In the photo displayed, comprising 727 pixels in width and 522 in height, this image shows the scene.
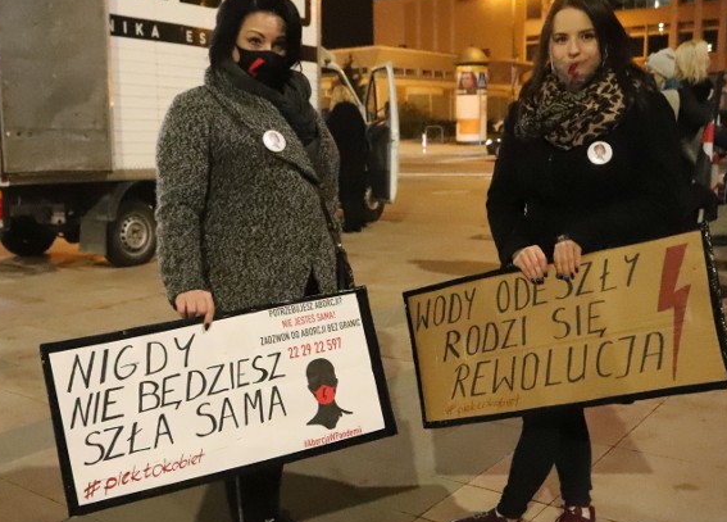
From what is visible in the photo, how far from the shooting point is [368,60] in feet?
138

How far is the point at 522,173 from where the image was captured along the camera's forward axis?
8.86 feet

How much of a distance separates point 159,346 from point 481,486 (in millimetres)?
1704

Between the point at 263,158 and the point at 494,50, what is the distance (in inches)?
2320

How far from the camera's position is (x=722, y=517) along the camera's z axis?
10.5ft

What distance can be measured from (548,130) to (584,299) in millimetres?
552

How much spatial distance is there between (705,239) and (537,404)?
0.76 meters

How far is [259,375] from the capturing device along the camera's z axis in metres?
2.61

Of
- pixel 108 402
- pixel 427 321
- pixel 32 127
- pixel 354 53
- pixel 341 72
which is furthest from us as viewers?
pixel 354 53

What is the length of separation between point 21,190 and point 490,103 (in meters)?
44.0

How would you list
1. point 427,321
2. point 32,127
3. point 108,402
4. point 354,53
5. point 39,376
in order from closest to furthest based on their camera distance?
point 108,402 → point 427,321 → point 39,376 → point 32,127 → point 354,53

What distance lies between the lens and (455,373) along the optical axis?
2.90 meters

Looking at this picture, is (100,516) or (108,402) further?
(100,516)

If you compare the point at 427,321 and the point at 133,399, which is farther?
the point at 427,321

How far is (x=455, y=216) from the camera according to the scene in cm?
1260

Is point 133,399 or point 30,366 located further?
point 30,366

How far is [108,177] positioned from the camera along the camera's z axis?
806 cm

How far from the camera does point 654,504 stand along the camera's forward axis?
333 centimetres

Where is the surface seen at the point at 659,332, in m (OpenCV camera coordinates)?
(0.90, 0.22, 2.54)

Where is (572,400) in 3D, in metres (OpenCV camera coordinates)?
(0.68, 0.45, 2.68)

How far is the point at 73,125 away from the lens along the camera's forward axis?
761 centimetres

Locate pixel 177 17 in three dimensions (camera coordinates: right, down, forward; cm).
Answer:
(-192, -252, 843)

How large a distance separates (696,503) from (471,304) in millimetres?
1362
